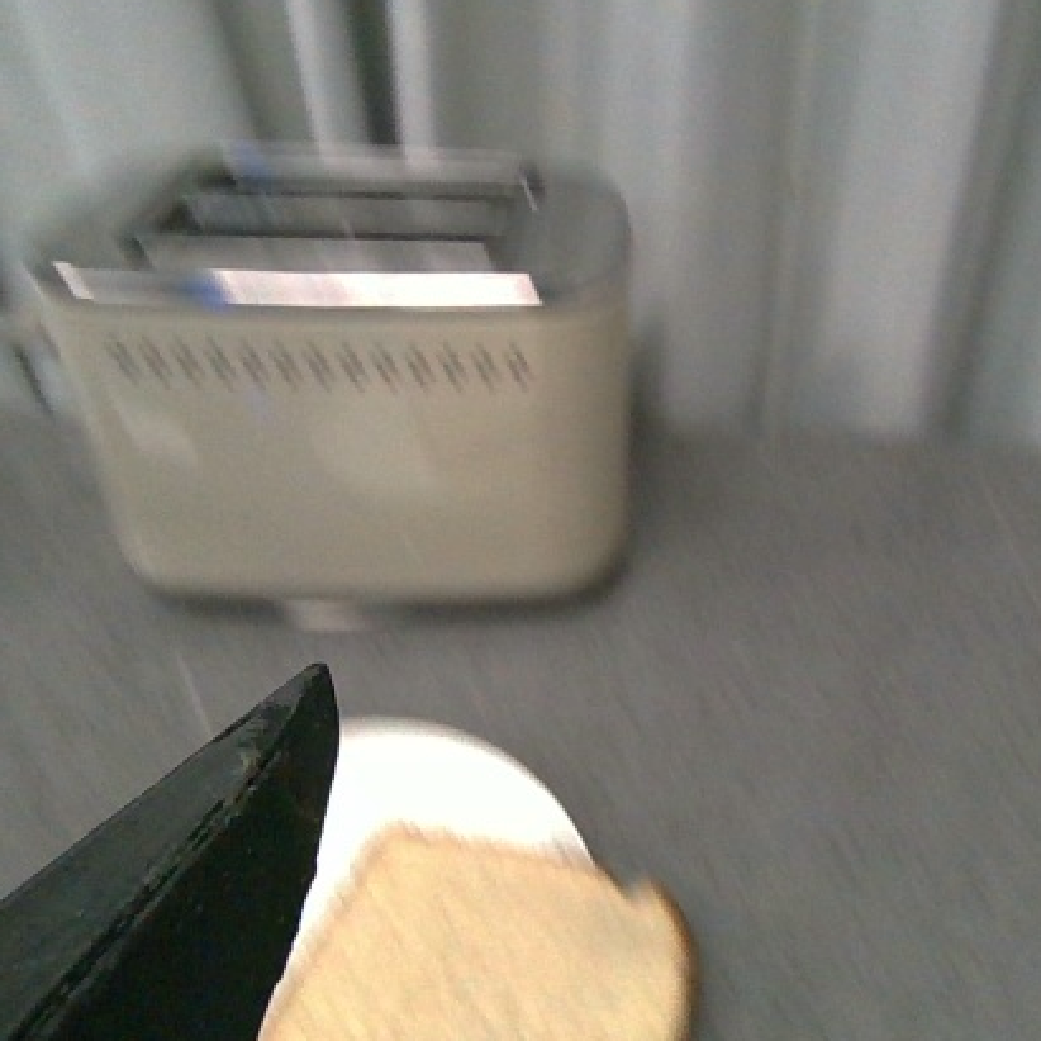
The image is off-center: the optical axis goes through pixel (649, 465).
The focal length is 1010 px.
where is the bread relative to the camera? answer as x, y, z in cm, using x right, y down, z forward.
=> (-6.4, 16.3, 33.8)
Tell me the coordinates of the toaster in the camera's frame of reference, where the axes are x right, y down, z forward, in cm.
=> (-12.2, -3.6, 40.8)
